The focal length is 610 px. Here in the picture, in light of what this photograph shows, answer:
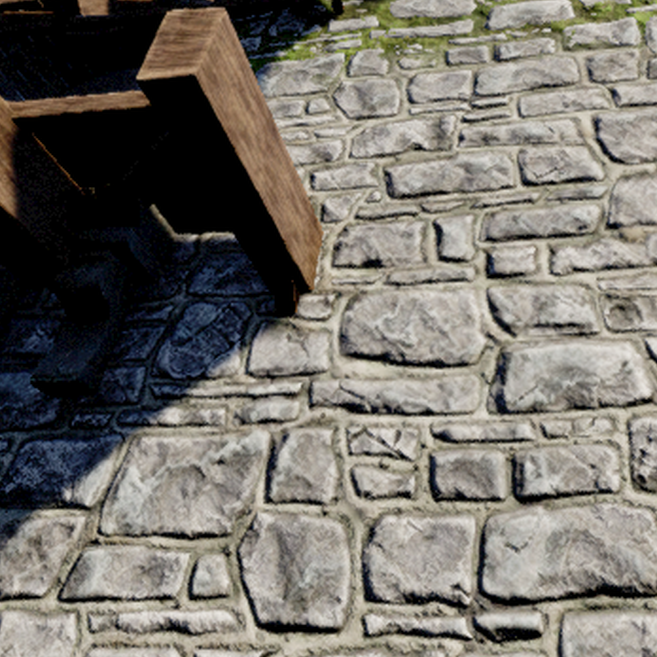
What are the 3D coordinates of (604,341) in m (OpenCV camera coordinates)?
(1.60, 0.08, 3.37)

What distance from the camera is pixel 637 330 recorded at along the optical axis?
3340 millimetres

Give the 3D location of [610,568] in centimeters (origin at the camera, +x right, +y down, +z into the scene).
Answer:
(133, 110, 287)

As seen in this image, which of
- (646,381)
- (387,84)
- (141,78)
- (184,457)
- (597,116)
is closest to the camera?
(141,78)

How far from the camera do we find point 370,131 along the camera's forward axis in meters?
4.73

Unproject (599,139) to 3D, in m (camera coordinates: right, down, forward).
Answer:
(2.00, -1.39, 4.08)

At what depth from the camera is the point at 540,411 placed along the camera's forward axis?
3294mm

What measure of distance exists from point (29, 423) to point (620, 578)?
348 cm

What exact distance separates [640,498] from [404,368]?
1421mm

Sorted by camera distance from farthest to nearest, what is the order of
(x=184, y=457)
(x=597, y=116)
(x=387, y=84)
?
(x=387, y=84) > (x=597, y=116) > (x=184, y=457)

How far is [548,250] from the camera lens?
12.3 feet

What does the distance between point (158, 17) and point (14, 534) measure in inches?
190

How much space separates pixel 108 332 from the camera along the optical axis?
422cm

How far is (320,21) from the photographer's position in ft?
18.7

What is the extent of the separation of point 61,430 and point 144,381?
0.53 meters

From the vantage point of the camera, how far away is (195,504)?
362 centimetres

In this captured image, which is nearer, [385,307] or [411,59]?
[385,307]

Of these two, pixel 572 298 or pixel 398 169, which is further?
pixel 398 169

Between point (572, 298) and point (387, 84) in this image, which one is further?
point (387, 84)

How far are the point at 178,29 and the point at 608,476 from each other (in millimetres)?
3040

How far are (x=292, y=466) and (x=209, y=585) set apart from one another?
2.18ft

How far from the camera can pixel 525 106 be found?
442 centimetres

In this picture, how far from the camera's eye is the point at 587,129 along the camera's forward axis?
4145 mm
